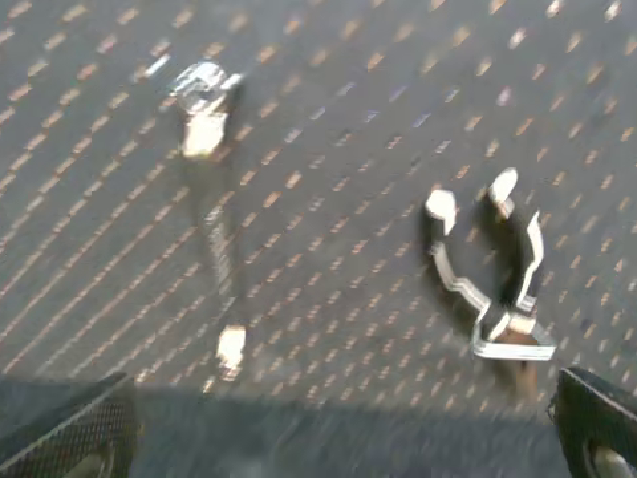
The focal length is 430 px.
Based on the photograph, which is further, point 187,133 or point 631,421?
point 187,133

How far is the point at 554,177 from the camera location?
221mm

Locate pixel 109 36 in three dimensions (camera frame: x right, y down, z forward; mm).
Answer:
(-100, -97, 210)

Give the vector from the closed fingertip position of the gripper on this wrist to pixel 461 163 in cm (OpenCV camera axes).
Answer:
(7.1, -7.5, 12.7)

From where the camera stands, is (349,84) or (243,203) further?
(243,203)

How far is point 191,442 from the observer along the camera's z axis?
0.30 metres

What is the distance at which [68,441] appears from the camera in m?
0.08

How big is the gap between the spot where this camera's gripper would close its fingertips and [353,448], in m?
0.24

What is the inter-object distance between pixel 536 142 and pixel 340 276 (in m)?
0.13

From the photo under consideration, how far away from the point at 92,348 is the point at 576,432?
0.33m

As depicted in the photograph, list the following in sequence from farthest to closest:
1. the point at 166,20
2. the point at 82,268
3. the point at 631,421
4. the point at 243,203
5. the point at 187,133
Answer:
the point at 82,268 → the point at 243,203 → the point at 187,133 → the point at 166,20 → the point at 631,421

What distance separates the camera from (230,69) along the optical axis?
0.696 ft

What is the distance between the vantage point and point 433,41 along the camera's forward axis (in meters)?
0.20

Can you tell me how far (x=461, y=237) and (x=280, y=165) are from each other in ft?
0.36

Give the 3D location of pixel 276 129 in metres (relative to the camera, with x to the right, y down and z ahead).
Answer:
(-0.021, -0.057, 0.224)

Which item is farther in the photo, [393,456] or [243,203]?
[393,456]

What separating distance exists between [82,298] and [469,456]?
28.9 centimetres

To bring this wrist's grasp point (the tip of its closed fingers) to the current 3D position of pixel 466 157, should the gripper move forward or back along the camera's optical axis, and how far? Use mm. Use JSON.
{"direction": "forward", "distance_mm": 125}

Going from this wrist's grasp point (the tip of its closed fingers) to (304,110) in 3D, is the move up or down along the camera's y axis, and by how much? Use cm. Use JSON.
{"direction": "up", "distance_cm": 10.1}

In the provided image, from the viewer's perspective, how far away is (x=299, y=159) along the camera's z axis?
23.1cm

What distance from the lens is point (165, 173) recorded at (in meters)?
0.24

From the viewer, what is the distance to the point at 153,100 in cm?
22.3

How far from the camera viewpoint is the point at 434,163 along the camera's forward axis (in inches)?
8.86

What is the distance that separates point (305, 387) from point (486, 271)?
0.16 meters

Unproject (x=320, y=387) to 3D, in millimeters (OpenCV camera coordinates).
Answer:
(2, 111, 322)

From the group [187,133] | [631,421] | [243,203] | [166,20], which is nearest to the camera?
[631,421]

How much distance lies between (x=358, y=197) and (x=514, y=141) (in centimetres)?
8.5
